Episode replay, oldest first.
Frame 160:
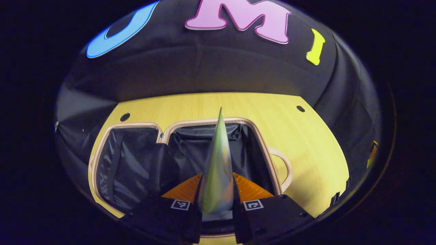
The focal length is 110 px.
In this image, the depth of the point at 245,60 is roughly 32.5 cm.
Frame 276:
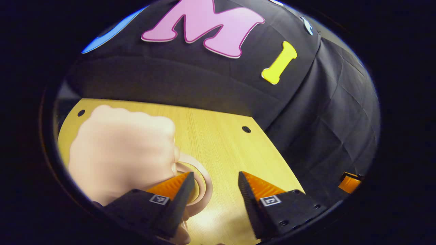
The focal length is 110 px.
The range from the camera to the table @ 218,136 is 41.3 cm.
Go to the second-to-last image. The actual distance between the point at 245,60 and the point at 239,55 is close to 3.7 cm.
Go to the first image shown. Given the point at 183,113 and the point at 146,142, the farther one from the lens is the point at 183,113.
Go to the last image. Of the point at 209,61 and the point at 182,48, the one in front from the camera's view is the point at 182,48.
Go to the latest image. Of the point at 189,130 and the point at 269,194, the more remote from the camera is the point at 189,130.
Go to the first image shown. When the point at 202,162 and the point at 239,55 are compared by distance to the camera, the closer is the point at 202,162.
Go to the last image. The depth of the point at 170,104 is 41.3 cm.
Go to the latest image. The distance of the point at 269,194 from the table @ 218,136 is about 34.6 cm.
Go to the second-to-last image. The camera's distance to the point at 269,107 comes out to 45.1 cm.
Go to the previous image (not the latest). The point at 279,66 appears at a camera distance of 34.5 cm.
